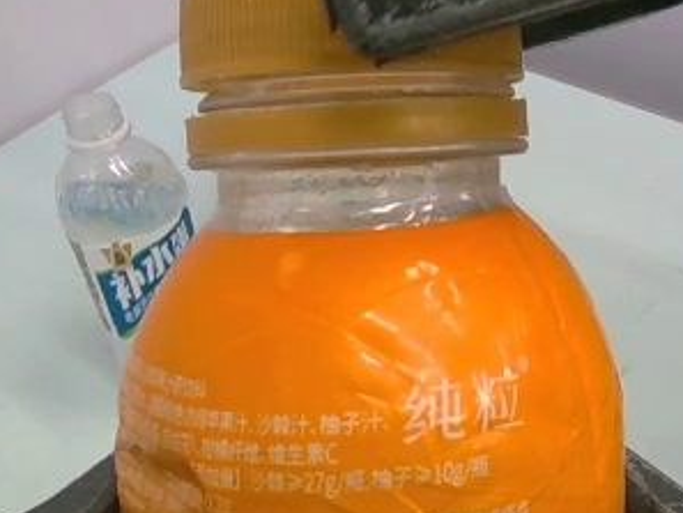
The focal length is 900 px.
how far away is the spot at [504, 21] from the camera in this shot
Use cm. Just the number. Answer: 9.0
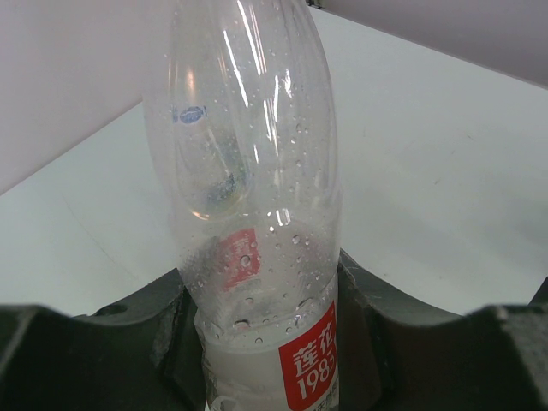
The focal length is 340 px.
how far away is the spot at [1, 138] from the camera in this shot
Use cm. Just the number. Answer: 54.5
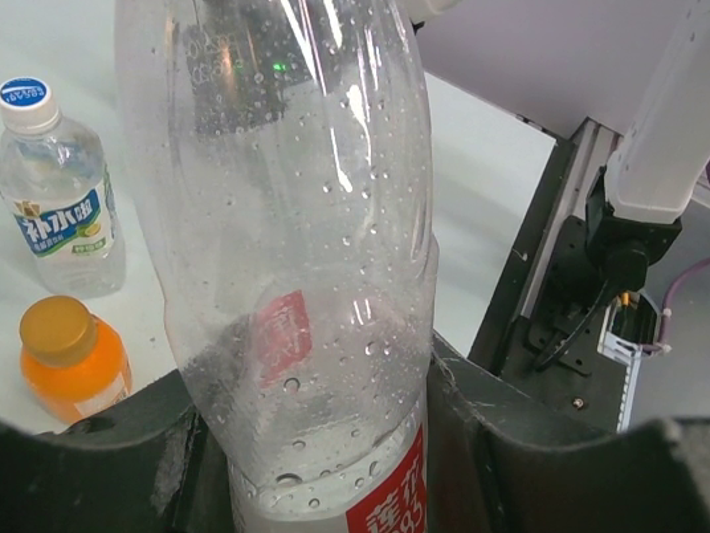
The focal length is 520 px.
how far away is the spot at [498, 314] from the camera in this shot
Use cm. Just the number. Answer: 53.4
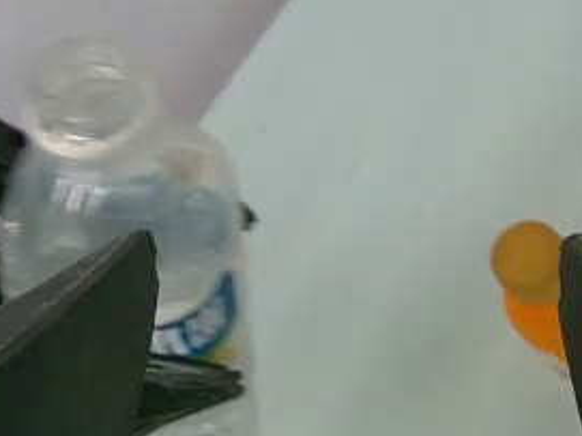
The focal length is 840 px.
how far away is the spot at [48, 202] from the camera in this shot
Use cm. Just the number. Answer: 22.1
